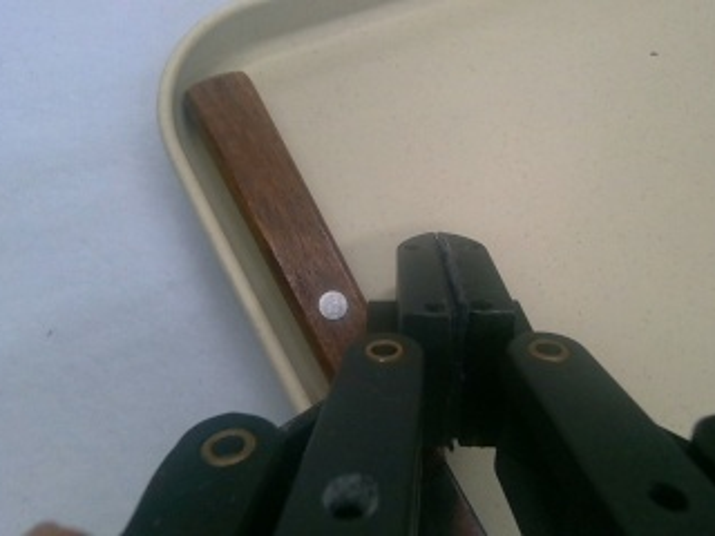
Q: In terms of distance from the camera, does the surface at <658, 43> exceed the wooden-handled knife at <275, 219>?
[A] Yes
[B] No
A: A
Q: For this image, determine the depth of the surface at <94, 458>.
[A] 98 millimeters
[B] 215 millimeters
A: A
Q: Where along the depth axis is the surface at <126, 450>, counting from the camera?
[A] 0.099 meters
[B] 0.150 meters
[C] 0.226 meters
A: A
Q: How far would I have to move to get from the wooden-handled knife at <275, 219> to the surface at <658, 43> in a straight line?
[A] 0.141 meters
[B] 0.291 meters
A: A
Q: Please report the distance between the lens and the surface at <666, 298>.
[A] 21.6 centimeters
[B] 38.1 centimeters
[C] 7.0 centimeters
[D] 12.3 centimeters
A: D
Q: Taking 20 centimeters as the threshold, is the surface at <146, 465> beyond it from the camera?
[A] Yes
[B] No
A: B
